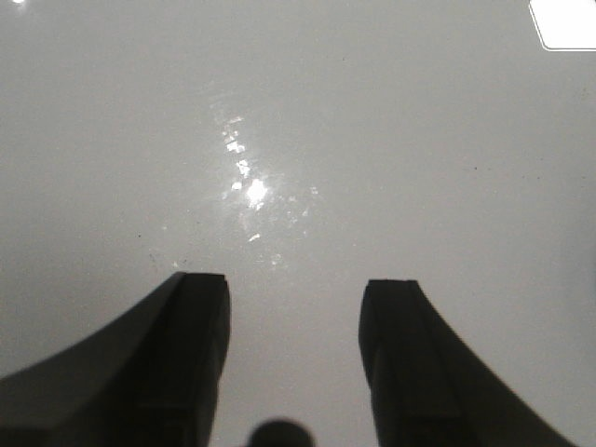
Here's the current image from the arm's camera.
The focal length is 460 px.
### Quick one: depth of the spot at (x=470, y=74)? A rough figure will do.
37cm

### Need the camera-distance difference: the spot at (x=92, y=237) minus the spot at (x=348, y=393). A rough figure will do.
4cm

### what is distance of the spot at (x=559, y=169) to the camera
A rough figure will do.
33cm

### How far does the spot at (x=305, y=240) lie from the point of view of this shot? A rough figure will do.
30cm

### please estimate depth for the spot at (x=495, y=102)
A rough figure will do.
35cm

### Distance of the spot at (x=255, y=423) from the lens? A rough figure will do.
25cm

### What's the 3D distance the spot at (x=305, y=240) to the spot at (x=470, y=74)? A rough figure will do.
20cm

